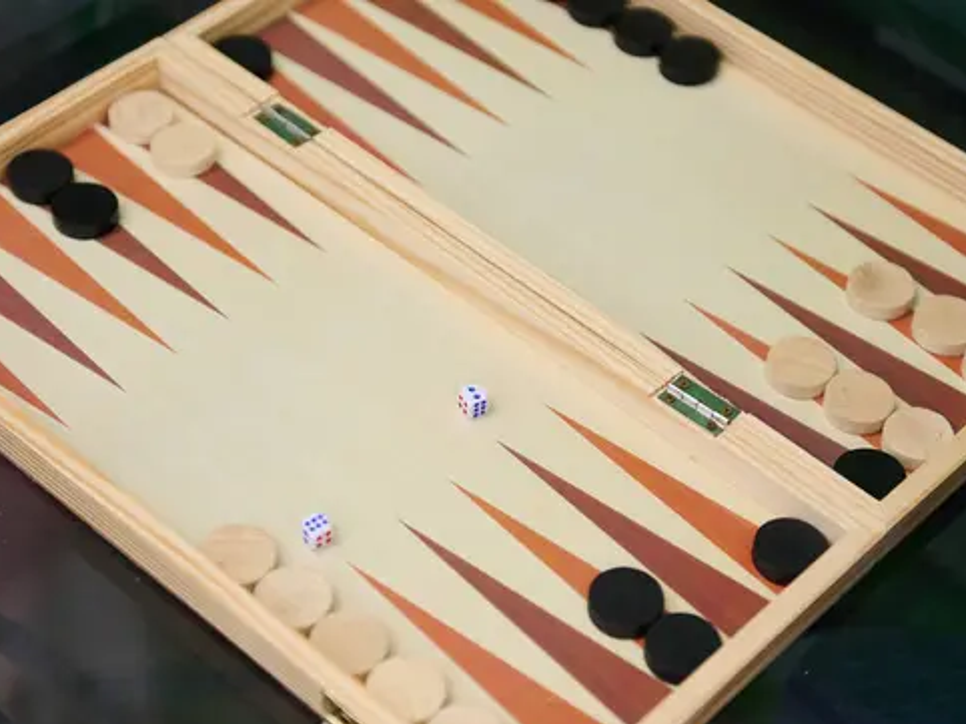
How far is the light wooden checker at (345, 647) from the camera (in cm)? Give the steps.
Edge pixels: (325, 616), (379, 662)
True size ≈ 2.7 cm
Size in pixels = √((379 - 325)² + (662 - 616)²) = 71 px
Focal length ≈ 3610 px
Depth = focal length × true size / size in pixels = 3610 × 2.7 / 71 = 137.3 cm
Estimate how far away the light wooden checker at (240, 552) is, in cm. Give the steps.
Edge pixels: (218, 527), (268, 573)
True size ≈ 2.6 cm
Size in pixels = √((268 - 218)² + (573 - 527)²) = 68 px
Depth = focal length × true size / size in pixels = 3610 × 2.6 / 68 = 138.0 cm
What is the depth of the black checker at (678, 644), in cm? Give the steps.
Edge pixels: (652, 672), (708, 621)
True size ≈ 2.9 cm
Size in pixels = √((708 - 652)² + (672 - 621)²) = 76 px
Depth = focal length × true size / size in pixels = 3610 × 2.9 / 76 = 137.8 cm
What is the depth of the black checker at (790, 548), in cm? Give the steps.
Edge pixels: (757, 572), (811, 524)
True size ≈ 2.8 cm
Size in pixels = √((811 - 757)² + (572 - 524)²) = 72 px
Depth = focal length × true size / size in pixels = 3610 × 2.8 / 72 = 140.4 cm
